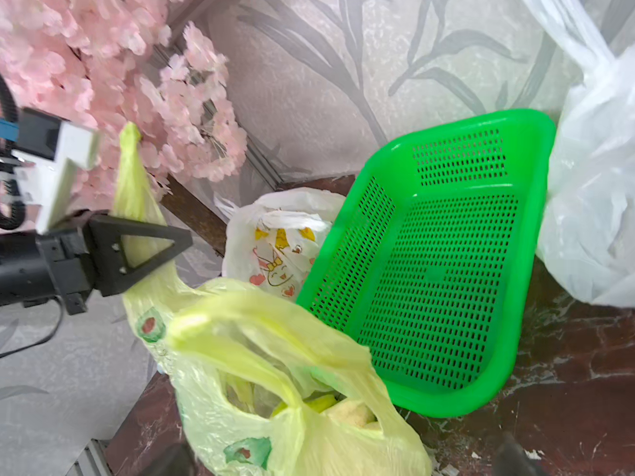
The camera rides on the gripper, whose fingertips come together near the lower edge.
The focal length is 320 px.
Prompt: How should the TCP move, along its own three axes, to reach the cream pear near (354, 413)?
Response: Right 1.0 centimetres, then down 9.2 centimetres, then forward 9.6 centimetres

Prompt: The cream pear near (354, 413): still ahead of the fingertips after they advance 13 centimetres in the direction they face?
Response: No

